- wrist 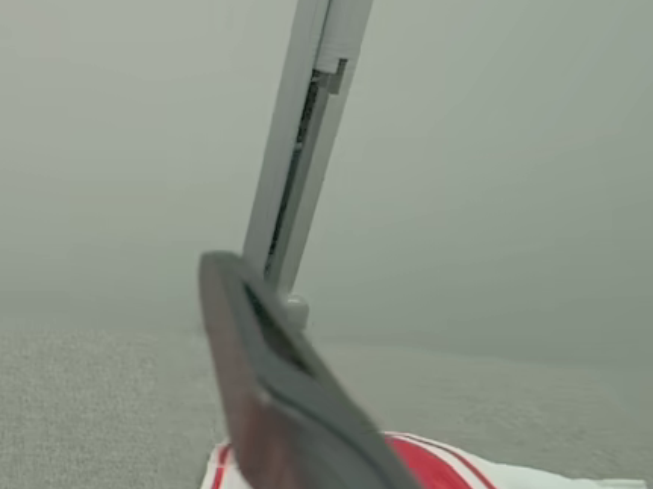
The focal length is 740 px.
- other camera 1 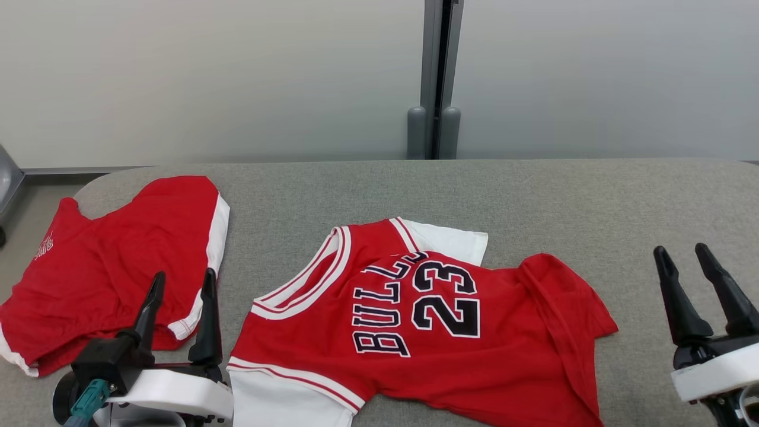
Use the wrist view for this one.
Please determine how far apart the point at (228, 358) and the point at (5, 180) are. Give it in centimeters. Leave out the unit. 66.2
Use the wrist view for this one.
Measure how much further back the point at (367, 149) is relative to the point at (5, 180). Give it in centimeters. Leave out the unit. 11.9
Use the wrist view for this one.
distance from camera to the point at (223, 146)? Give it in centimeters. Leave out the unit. 74.6
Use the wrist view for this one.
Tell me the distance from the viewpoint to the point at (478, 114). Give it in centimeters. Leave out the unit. 82.3
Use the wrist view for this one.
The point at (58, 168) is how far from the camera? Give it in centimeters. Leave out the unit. 69.4
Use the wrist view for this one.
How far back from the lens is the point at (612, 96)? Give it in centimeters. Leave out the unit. 86.5
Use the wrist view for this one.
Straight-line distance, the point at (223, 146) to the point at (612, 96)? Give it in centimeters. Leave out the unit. 39.7
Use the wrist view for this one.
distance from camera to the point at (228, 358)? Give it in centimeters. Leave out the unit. 9.1
